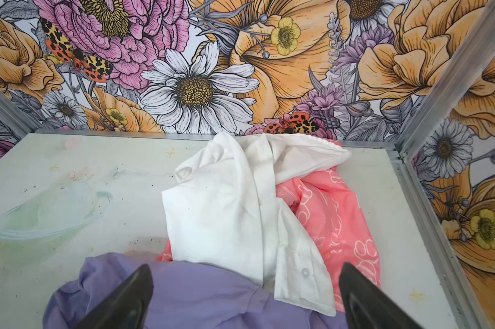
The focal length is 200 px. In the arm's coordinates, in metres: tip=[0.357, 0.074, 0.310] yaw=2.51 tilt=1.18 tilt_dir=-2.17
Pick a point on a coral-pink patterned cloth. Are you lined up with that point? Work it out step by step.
Coral-pink patterned cloth: at (331, 217)
Going straight down, the gripper lands at: (253, 317)
Error right in the picture ≈ 0.136 m
Error up in the picture ≈ 0.132 m
Picture right, in the arm's axes = (cos(yaw), sin(yaw)) = (cos(2.51), sin(2.51)) = (-0.807, 0.590)
Picture up, in the arm's axes = (-sin(yaw), cos(yaw)) = (-0.590, -0.807)
Move = error right · picture right + error up · picture up = 0.136 · (-0.807, 0.590) + 0.132 · (-0.590, -0.807) = (-0.188, -0.026) m
New position = tip + move = (0.357, 0.074) + (-0.188, -0.026) = (0.169, 0.048) m
Length of the move = √((-0.188)² + (-0.026)²) = 0.190 m
Lined up (within 0.02 m)? 0.190 ≥ 0.02, so no
